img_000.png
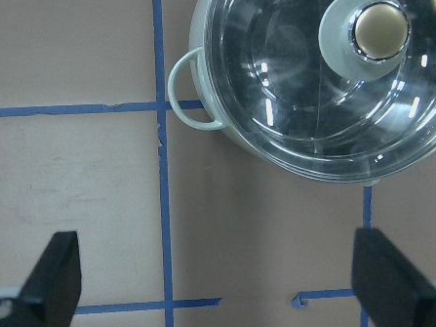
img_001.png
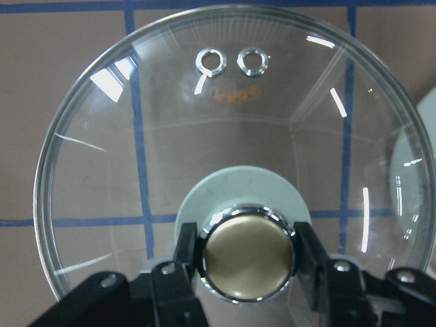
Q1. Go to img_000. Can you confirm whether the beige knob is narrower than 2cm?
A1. no

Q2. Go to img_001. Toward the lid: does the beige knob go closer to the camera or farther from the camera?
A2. farther

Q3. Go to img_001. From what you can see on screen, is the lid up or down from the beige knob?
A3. up

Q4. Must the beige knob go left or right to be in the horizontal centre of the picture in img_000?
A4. left

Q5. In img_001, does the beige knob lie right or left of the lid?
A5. right

